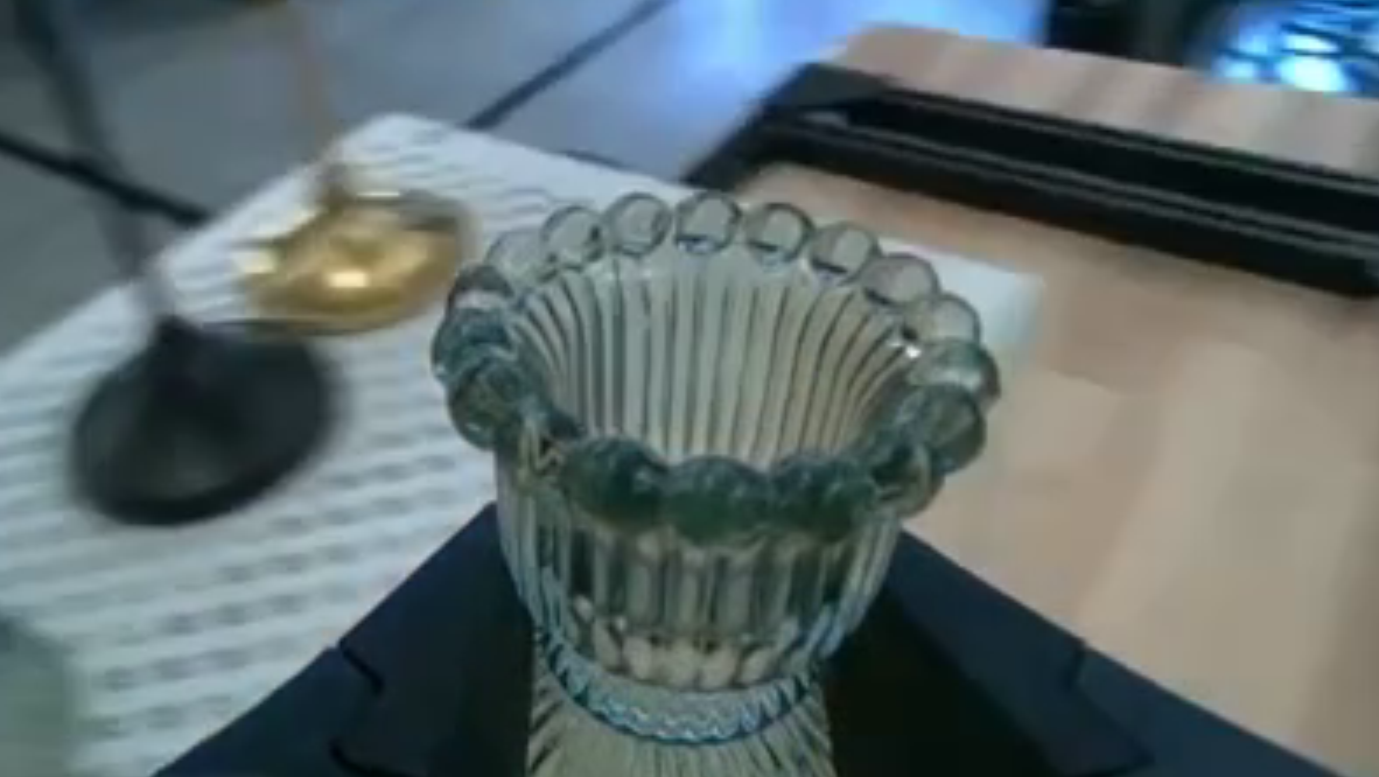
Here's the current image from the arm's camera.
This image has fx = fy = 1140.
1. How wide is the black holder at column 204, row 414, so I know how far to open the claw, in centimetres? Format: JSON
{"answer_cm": 6.1}
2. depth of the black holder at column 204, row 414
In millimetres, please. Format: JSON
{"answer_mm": 270}
